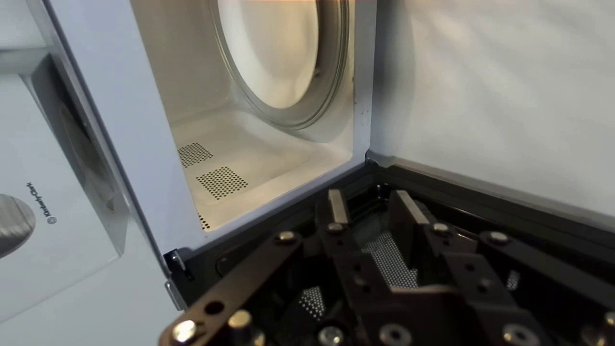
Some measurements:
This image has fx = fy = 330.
As the crow flies, the white plate at pixel column 274, row 53 to the round turntable at pixel column 290, row 118 is 8 centimetres.
Looking through the camera, the round turntable at pixel column 290, row 118 is about 40 centimetres away.
The distance between the lens and the white plate at pixel column 274, row 53 is 38 centimetres.
The spot at column 535, row 191 lies at roughly 26 centimetres from the camera.
By my estimate, the spot at column 543, row 47 is 22 centimetres from the camera.
